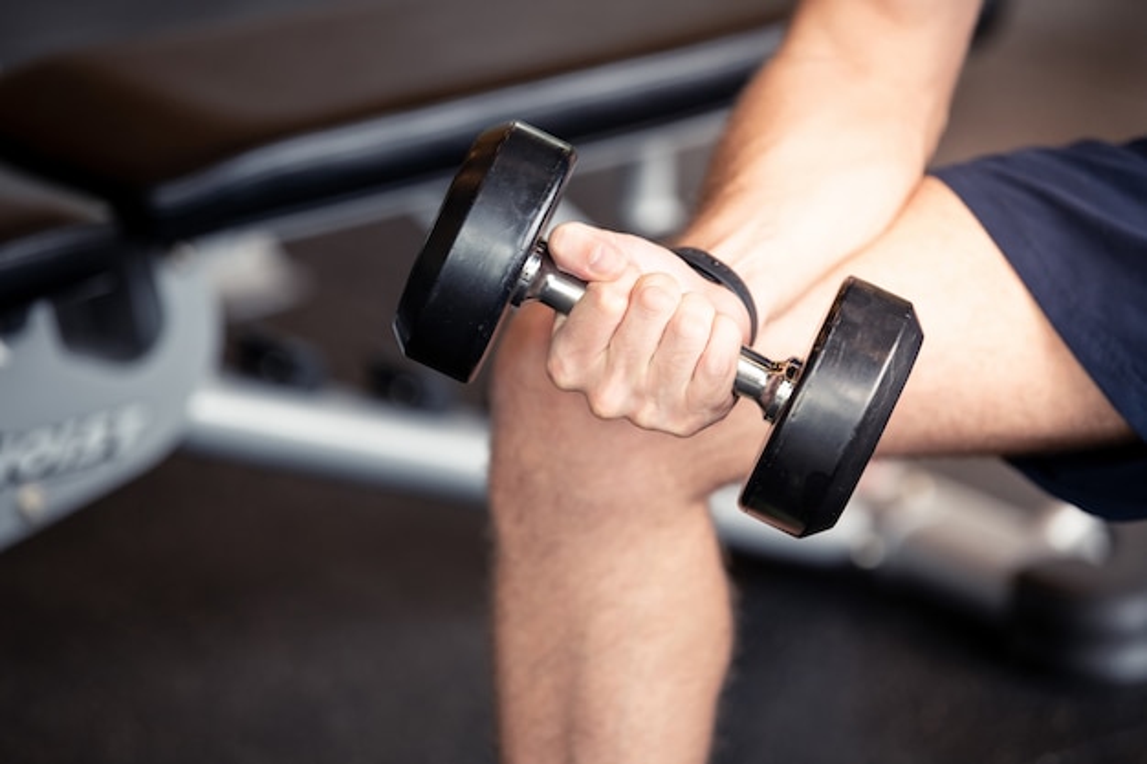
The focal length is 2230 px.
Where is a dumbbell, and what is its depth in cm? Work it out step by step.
Location: (523, 270)
Endpoints: (435, 226), (882, 431)
Span in pixels = √((882 - 435)² + (431 - 226)²) = 492 px
Actual span ≈ 22.4 cm
Distance = focal length · actual span / span in pixels = 2230 · 22.4 / 492 = 101.5 cm
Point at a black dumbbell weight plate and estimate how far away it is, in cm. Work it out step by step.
Location: (834, 411)
Endpoints: (779, 526), (891, 295)
Span in pixels = √((891 - 779)² + (526 - 295)²) = 257 px
Actual span ≈ 11.6 cm
Distance = focal length · actual span / span in pixels = 2230 · 11.6 / 257 = 100.7 cm
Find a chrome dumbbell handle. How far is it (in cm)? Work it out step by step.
Location: (574, 290)
Endpoints: (523, 272), (790, 392)
Span in pixels = √((790 - 523)² + (392 - 272)²) = 293 px
Actual span ≈ 13.7 cm
Distance = focal length · actual span / span in pixels = 2230 · 13.7 / 293 = 104.3 cm
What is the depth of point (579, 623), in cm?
118.8
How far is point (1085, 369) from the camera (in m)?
1.149
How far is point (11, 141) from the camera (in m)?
1.490
